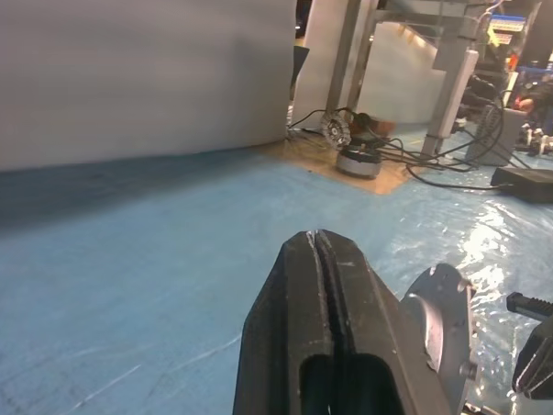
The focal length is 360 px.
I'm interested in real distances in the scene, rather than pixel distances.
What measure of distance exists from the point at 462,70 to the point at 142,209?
0.80 meters

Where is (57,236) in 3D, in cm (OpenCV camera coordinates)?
(-22.8, 3.0, 36.8)

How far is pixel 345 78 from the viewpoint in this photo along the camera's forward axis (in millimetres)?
1040

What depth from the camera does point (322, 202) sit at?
56.5cm

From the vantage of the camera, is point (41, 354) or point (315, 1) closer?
point (41, 354)

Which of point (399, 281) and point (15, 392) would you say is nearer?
point (15, 392)

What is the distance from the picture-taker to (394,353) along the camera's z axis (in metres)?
0.06

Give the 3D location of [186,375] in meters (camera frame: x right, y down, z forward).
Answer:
(-0.059, 0.110, 0.232)

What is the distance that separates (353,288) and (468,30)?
96.4 cm

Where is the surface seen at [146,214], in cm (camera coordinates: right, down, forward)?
(-16.2, 0.9, 44.4)

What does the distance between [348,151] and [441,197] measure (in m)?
0.20

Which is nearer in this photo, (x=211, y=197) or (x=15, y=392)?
(x=15, y=392)

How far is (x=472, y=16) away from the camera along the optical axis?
0.82 m

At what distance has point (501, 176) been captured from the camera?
2.528 ft

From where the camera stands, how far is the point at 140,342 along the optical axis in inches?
9.97

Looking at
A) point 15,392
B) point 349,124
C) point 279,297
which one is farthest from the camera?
point 349,124

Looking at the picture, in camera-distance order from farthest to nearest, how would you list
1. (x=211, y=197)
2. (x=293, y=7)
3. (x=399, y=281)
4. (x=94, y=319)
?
(x=293, y=7) > (x=211, y=197) > (x=399, y=281) > (x=94, y=319)

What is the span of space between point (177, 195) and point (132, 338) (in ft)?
0.93

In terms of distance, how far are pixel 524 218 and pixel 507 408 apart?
48.4 cm

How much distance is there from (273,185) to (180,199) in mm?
172

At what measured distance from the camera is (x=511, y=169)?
781 millimetres

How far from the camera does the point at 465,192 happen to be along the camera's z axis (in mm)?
728

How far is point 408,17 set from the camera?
0.93 meters
